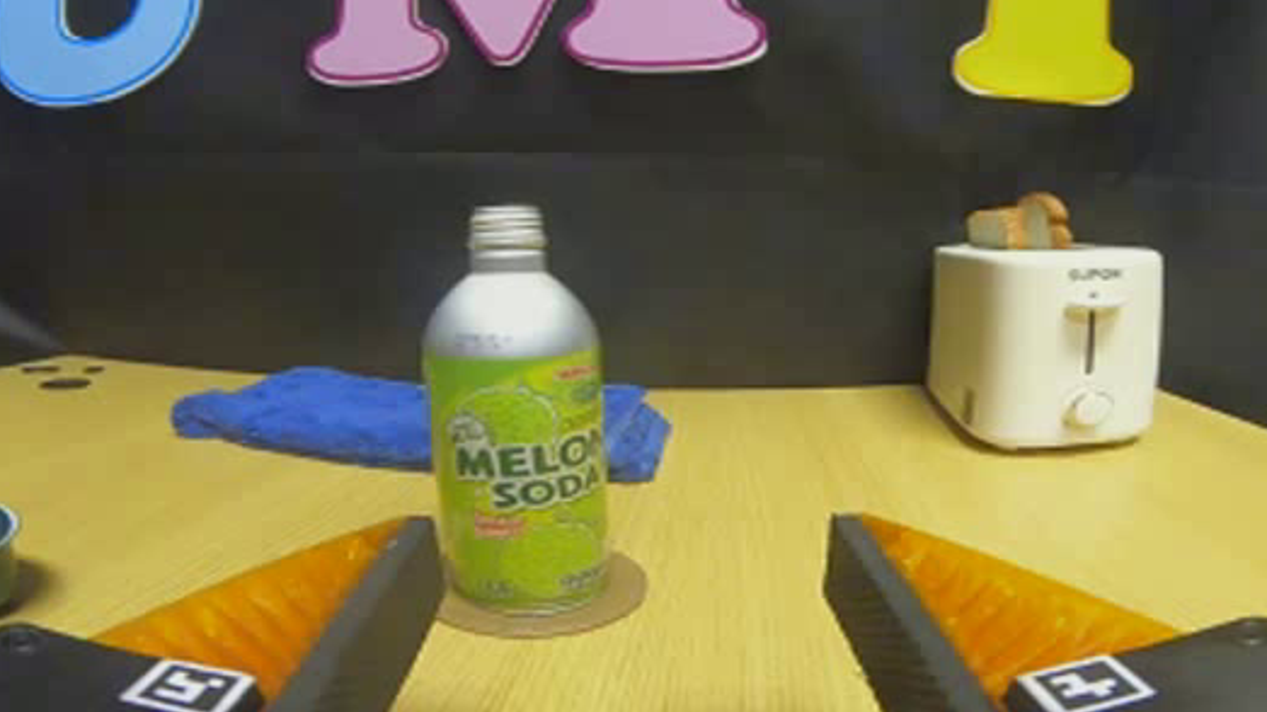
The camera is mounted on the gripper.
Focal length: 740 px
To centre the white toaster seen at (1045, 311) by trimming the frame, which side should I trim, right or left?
left
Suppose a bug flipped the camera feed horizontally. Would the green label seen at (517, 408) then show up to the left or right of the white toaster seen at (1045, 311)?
right
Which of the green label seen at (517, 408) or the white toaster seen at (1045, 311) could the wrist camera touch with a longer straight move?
the white toaster
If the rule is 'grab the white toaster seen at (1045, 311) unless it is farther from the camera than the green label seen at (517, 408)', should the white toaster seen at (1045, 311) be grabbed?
no
